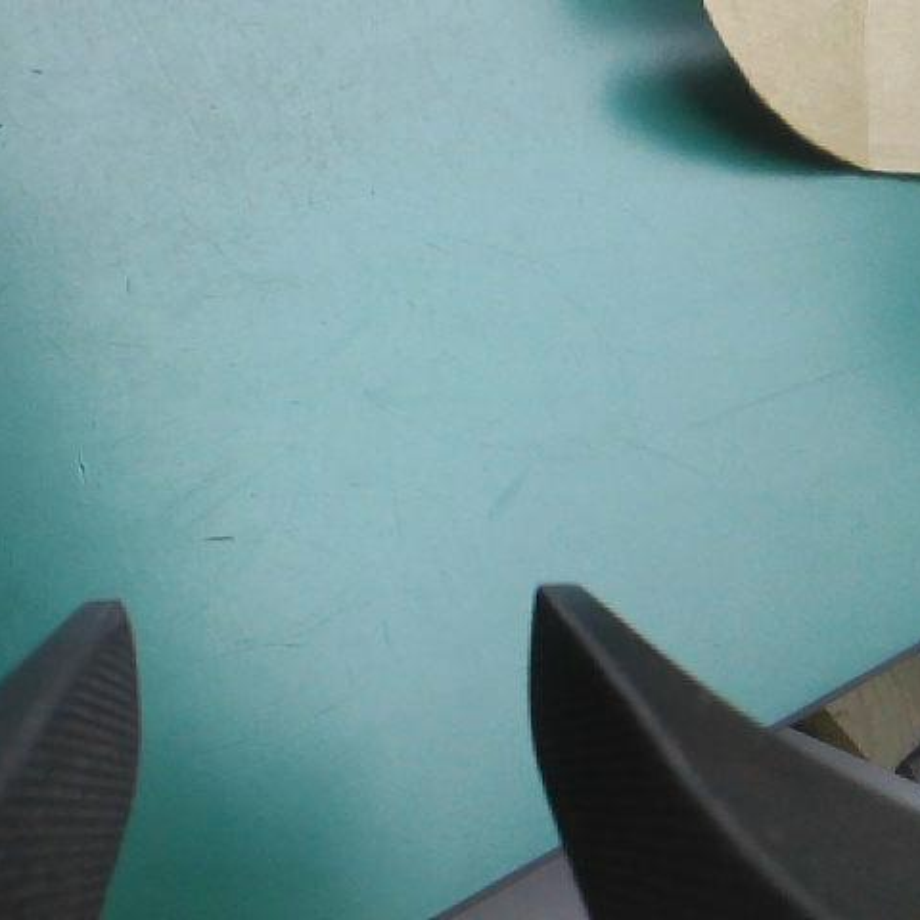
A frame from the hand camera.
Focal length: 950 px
> How far off are the gripper fingertips from the box located at (848, 75)? In inches, please. No need to be exact.
approximately 14 in
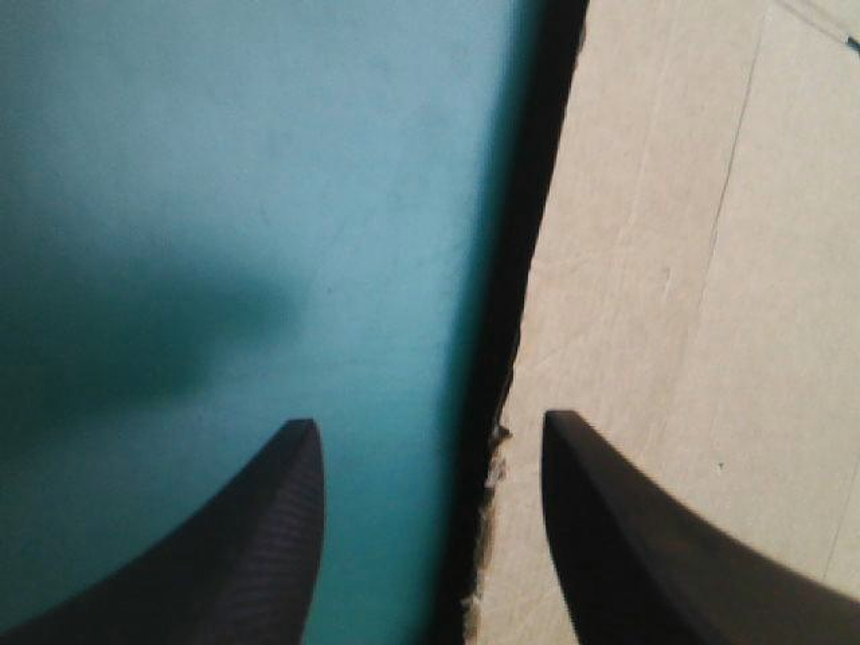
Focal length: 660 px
> How far off are the gripper fingertips from the board located at (685, 269)? In inches, please. No need to be exact.
approximately 6 in
